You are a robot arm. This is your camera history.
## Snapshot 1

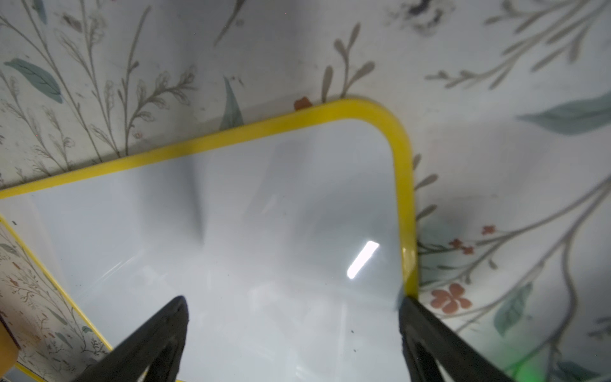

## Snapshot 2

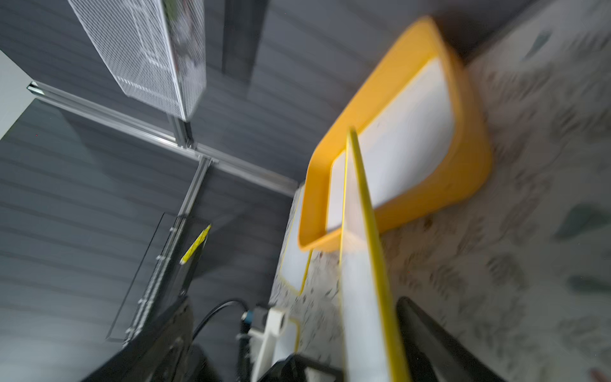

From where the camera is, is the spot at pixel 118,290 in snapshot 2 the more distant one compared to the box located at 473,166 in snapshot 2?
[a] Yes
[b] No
[a] Yes
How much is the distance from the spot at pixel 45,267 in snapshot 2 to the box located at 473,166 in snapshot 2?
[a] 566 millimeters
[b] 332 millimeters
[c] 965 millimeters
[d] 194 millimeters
[c] 965 millimeters
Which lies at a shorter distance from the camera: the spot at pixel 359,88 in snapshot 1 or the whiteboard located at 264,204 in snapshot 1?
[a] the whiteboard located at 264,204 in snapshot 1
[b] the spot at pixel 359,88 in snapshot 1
[b] the spot at pixel 359,88 in snapshot 1
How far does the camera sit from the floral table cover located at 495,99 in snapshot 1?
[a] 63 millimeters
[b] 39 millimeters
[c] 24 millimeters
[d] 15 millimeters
[a] 63 millimeters
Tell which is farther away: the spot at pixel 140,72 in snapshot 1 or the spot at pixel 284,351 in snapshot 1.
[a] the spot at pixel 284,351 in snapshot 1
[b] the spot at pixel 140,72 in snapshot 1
[a] the spot at pixel 284,351 in snapshot 1
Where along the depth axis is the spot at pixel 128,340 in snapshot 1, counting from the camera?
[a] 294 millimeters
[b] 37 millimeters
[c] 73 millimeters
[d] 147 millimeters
[c] 73 millimeters
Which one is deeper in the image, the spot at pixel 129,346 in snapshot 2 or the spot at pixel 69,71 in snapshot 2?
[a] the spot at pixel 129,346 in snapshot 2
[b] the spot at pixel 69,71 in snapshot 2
[b] the spot at pixel 69,71 in snapshot 2
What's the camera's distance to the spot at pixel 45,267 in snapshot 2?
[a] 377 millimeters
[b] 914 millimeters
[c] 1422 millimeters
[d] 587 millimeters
[d] 587 millimeters
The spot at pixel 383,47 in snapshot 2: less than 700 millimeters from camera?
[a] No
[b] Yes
[b] Yes
